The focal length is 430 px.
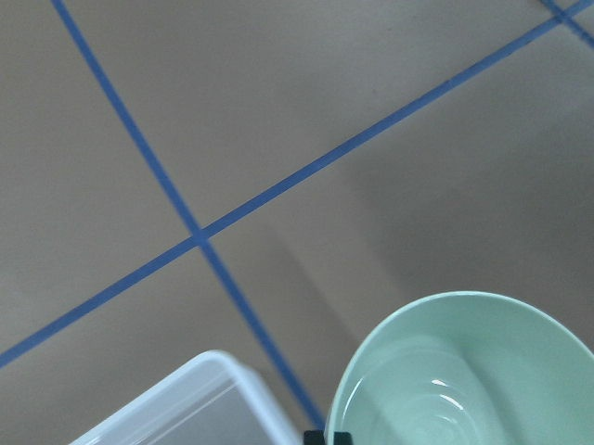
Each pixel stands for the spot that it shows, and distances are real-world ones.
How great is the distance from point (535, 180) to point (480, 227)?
0.215 ft

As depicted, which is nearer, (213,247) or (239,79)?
(213,247)

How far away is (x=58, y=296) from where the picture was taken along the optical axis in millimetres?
345

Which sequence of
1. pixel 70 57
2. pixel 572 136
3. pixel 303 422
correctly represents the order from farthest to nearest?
pixel 70 57, pixel 572 136, pixel 303 422

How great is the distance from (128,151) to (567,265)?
14.81 inches

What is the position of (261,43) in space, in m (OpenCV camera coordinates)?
(-0.034, -0.173, 0.411)

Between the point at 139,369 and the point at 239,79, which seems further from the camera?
the point at 239,79

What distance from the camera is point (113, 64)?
0.410 meters

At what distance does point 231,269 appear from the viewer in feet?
1.136

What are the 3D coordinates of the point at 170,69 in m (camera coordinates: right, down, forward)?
(-0.119, -0.147, 0.406)

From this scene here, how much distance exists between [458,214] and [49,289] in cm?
33.6

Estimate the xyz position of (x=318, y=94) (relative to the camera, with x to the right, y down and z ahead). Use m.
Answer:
(0.019, -0.119, 0.392)

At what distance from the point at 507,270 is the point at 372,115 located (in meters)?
0.171

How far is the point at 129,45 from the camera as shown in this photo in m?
0.415

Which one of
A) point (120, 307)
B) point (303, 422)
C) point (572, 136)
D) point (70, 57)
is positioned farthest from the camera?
point (70, 57)

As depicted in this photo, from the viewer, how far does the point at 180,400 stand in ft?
1.040

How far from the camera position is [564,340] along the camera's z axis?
18.9 cm

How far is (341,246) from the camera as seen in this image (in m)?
0.349

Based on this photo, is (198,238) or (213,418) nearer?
(213,418)

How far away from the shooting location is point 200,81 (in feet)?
1.315

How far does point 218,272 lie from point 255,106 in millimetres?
154

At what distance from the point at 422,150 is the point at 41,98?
35.2 centimetres

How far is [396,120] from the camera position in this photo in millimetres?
381
